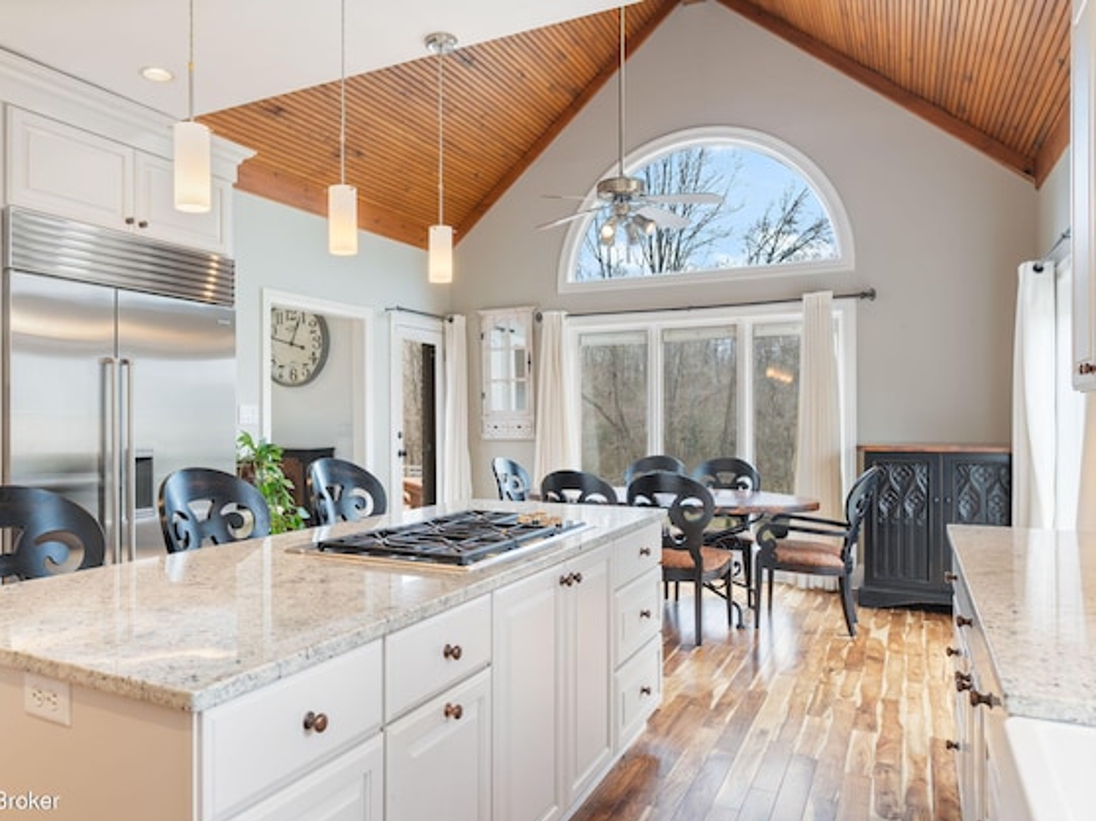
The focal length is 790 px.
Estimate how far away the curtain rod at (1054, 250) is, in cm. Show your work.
Edges: (1070, 229), (1032, 270)
Physical span ≈ 31.4 cm
Apparent span = √((1070 − 1032)² + (270 − 229)²) = 56 px
Distance from the camera = focal length × physical span ÷ apparent span = 790 × 31.4 ÷ 56 = 443.0 cm
